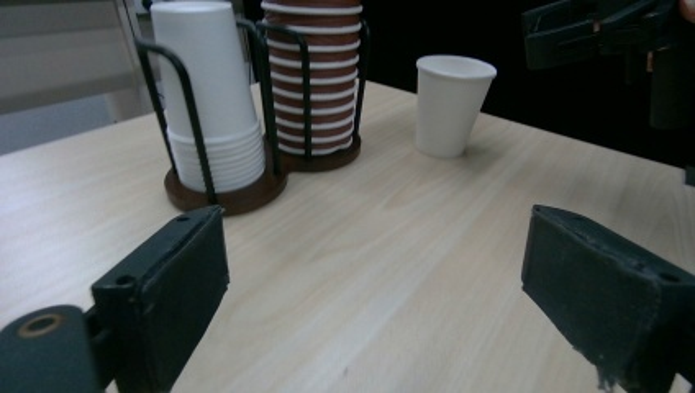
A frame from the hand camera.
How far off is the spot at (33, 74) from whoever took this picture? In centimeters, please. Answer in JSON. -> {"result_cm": 123.0}
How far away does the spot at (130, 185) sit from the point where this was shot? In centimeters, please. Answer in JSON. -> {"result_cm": 31.9}
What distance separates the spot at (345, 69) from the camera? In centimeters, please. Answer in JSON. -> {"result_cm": 31.4}
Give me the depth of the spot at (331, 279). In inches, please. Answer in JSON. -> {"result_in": 9.4}
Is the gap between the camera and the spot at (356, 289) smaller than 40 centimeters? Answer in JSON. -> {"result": true}
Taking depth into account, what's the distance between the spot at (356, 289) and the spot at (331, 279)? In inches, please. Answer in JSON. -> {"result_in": 0.7}
